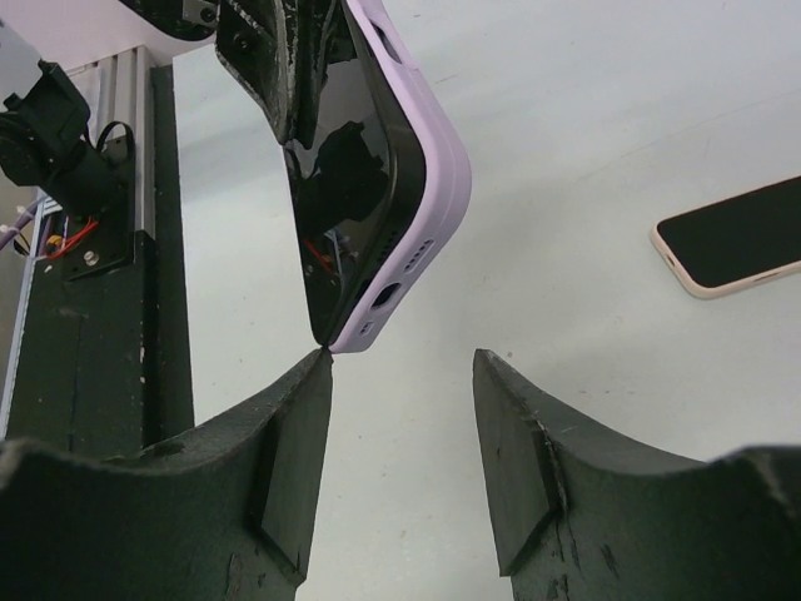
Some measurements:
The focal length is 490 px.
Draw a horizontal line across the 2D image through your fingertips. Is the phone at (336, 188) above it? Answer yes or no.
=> Yes.
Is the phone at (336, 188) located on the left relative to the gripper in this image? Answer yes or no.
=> Yes.
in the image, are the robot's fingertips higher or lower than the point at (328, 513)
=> Higher.
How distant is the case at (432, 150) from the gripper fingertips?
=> 6.7 cm.
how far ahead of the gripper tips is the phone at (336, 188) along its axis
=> 3.1 cm.
